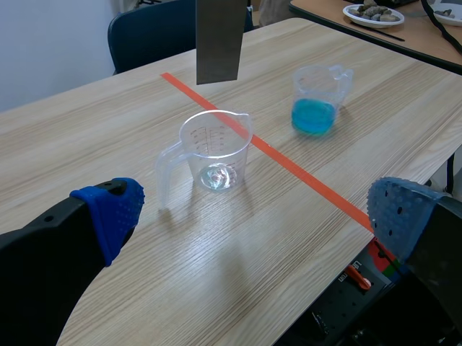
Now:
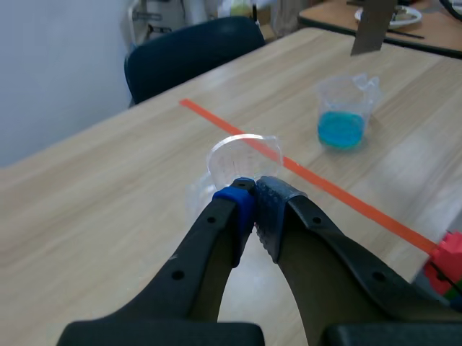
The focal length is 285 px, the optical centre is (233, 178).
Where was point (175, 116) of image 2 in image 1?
[155, 88]
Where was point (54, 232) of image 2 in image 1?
[21, 189]
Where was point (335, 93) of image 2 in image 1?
[311, 81]
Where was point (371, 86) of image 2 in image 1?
[345, 77]
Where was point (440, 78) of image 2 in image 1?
[412, 79]
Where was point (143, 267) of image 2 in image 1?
hidden
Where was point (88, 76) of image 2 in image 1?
[70, 41]
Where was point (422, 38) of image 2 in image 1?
[402, 40]
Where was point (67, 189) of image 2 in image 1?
[38, 150]
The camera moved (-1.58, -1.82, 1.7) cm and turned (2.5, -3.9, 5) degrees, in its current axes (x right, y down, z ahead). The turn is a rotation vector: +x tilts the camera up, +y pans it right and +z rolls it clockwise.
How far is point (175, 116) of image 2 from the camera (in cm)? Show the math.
In image 1: (155, 88)
Lens distortion: small
With the camera's turn undone = (155, 88) rotated by (-2.5, 3.9, -5) degrees = (170, 109)
Disparity in y = 109 - 116 = -7 px, too small to triangulate
Estimated depth ~ 59.4 cm
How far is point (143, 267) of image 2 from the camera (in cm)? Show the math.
In image 1: hidden, so can't triangulate
Estimated depth ~ 35.6 cm
